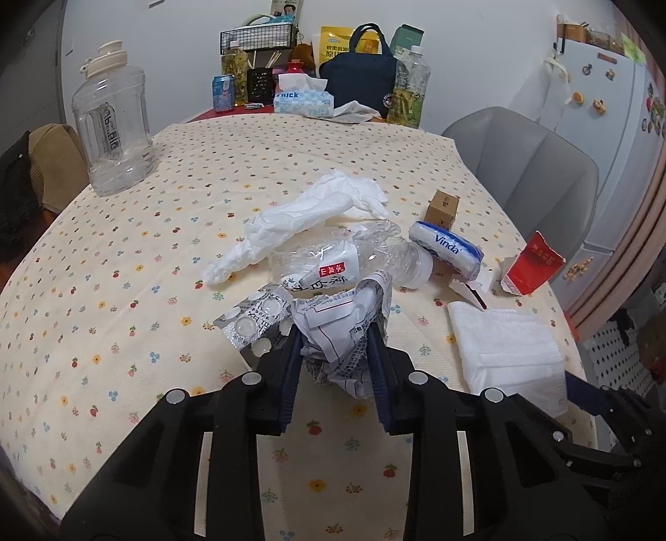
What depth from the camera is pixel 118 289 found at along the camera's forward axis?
0.154 metres

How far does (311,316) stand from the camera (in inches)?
4.15

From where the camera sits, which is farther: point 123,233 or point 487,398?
point 123,233

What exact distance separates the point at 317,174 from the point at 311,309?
0.237 m

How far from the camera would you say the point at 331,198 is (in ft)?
0.652

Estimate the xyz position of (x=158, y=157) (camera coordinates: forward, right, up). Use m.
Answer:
(0.341, -0.303, 0.189)

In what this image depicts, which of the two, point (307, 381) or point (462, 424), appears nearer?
point (462, 424)

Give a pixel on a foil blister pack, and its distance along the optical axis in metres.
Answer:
(254, 316), 0.125 metres

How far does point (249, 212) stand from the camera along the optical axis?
23.5 cm

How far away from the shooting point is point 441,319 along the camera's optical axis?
17.0cm

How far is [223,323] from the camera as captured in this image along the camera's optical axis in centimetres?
12.1

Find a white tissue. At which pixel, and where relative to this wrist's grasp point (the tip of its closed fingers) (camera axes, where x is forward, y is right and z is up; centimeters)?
(300, 220), offset (4.3, -2.2, 6.6)

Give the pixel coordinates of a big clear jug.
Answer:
(112, 133)

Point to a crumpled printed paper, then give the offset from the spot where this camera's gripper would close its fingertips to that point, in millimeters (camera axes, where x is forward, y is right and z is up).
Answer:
[341, 316], offset (-23, 4, 14)

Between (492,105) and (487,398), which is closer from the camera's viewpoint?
(487,398)

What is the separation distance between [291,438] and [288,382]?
0.182 feet

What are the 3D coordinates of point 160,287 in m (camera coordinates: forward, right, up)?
(0.162, -0.131, -0.016)

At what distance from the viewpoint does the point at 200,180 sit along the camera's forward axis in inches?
10.95

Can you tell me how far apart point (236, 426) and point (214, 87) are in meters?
0.777

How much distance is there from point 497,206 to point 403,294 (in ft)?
0.868

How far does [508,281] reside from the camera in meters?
0.198

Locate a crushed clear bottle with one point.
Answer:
(345,258)

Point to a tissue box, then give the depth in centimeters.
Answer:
[303,102], 49.2 centimeters
